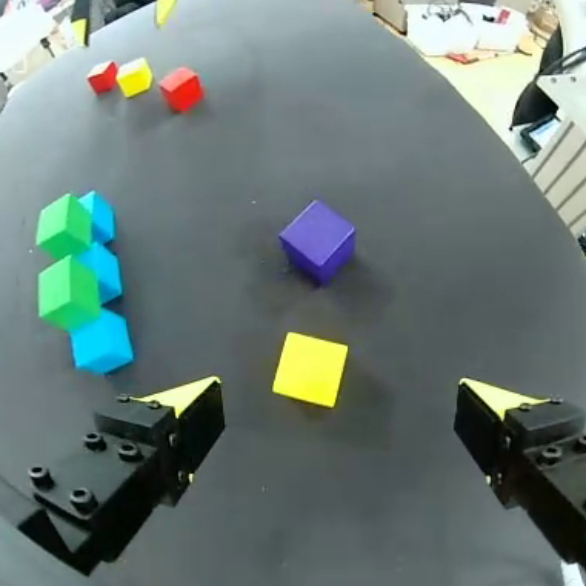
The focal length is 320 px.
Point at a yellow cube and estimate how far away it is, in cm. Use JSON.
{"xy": [311, 365], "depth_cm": 15.0}
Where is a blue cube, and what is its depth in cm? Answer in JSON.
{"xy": [102, 343], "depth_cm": 15.0}
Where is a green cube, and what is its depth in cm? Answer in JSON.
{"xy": [68, 285], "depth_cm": 13.0}
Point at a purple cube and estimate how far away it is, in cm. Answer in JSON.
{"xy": [317, 239], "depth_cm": 17.5}
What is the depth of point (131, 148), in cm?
24.5
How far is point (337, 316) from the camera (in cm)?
18.9
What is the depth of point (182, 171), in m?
0.23
